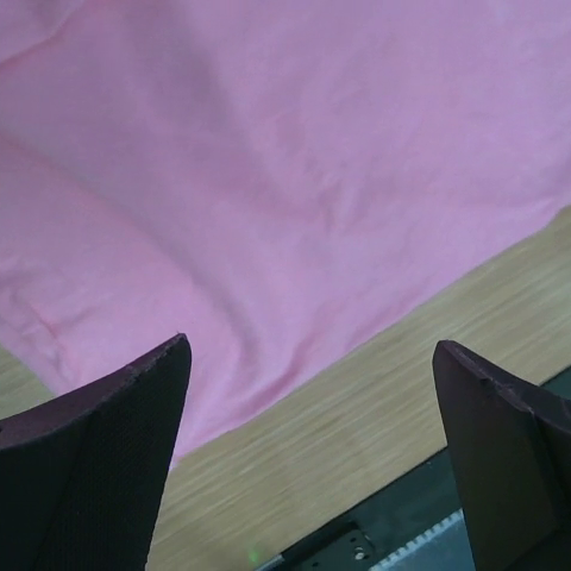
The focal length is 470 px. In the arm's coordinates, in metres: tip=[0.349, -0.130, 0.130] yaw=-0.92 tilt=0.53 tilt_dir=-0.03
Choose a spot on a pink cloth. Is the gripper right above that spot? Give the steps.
Pink cloth: at (255, 177)
Where the gripper would land: (239, 225)
Gap right in the picture ≈ 0.010 m
Gap up in the picture ≈ 0.025 m
Picture right, in the arm's axes = (cos(yaw), sin(yaw)) = (cos(-0.92), sin(-0.92)) = (0.606, -0.796)
Picture up, in the arm's axes = (-sin(yaw), cos(yaw)) = (0.796, 0.606)
Move = gap right · picture right + gap up · picture up = 0.010 · (0.606, -0.796) + 0.025 · (0.796, 0.606) = (0.026, 0.007) m
Target = tip + move = (0.349, -0.130) + (0.026, 0.007) = (0.375, -0.123) m
Distance to move = √(0.026² + 0.007²) = 0.027 m
Lined up (within 0.02 m)? 0.027 ≥ 0.02, so no
